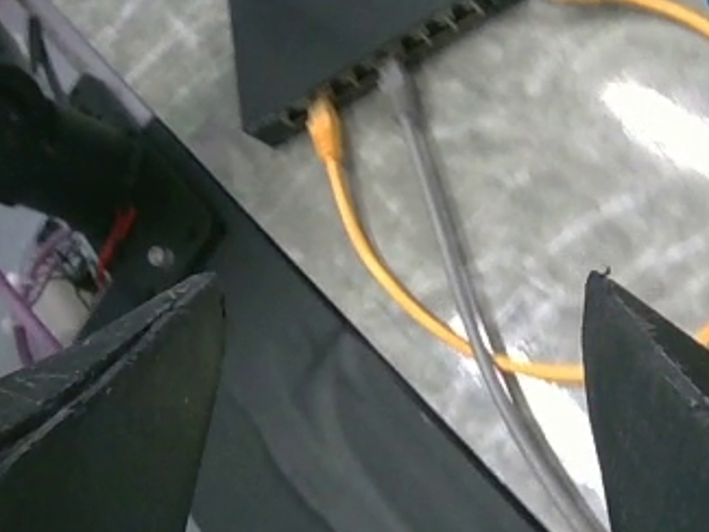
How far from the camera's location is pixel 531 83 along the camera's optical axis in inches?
14.60

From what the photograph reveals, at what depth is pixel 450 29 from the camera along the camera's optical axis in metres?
0.395

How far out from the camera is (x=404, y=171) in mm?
404

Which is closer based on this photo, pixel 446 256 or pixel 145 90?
pixel 446 256

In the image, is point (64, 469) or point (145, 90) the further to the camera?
point (145, 90)

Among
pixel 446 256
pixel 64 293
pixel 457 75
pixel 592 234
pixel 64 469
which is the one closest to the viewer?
pixel 64 469

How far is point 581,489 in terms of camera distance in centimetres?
31.4

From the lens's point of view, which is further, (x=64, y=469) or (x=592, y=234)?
(x=592, y=234)

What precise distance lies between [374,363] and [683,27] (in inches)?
7.57

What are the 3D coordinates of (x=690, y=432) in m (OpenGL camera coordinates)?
(0.033, -0.016, -0.084)

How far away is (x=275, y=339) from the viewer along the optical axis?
41.9 cm

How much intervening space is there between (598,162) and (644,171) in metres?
0.021

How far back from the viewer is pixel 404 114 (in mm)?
396

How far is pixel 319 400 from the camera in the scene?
393 mm

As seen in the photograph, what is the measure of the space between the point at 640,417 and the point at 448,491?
0.247 meters

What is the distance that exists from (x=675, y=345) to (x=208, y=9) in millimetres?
481

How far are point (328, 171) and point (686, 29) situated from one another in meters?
0.176

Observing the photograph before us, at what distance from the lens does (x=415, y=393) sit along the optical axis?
0.368 meters

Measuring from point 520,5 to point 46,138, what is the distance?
0.248 m

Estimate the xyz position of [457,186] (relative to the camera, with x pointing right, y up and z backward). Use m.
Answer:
(0.046, 0.036, -0.381)

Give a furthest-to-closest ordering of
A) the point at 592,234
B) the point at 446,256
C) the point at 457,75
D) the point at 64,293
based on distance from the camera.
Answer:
1. the point at 64,293
2. the point at 457,75
3. the point at 446,256
4. the point at 592,234

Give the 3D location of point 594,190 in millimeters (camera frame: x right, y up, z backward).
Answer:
(97, 30, -339)

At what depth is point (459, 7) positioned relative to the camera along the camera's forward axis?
1.266ft
